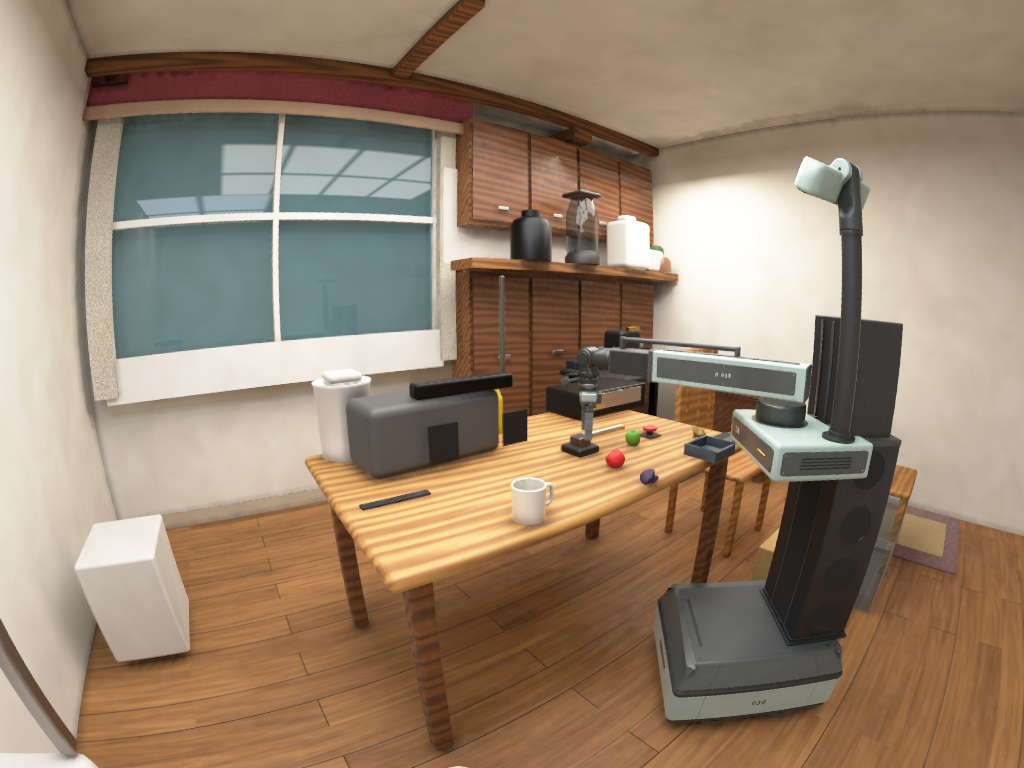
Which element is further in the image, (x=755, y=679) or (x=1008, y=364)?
(x=1008, y=364)

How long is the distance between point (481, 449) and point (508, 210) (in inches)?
73.56

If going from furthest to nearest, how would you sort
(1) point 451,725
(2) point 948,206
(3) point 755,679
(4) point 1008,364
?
(2) point 948,206, (4) point 1008,364, (1) point 451,725, (3) point 755,679

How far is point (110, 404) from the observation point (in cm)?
176.3

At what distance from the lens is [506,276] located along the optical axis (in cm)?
292.9

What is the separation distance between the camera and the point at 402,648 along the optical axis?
1468mm

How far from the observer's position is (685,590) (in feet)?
4.573

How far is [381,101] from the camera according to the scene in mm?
2319

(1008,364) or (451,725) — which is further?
(1008,364)

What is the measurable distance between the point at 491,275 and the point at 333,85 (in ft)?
5.159

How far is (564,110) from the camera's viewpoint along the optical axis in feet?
9.445

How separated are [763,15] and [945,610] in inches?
111.99

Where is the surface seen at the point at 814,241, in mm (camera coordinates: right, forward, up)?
(2141, 2628, 1009)

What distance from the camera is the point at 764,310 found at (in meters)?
3.051

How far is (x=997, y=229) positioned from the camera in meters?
1.507

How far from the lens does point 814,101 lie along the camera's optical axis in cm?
211.3

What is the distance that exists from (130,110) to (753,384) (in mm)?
3006

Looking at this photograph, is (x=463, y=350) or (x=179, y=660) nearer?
(x=179, y=660)

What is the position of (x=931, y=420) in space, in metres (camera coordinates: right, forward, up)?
(2.714, 2.061, -0.236)

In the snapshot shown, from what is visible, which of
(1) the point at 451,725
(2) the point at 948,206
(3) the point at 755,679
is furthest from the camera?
(2) the point at 948,206

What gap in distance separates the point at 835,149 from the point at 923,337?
1.418m

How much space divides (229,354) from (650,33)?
2.786m

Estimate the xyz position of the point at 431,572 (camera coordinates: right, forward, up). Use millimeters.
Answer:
(-160, 846, -375)
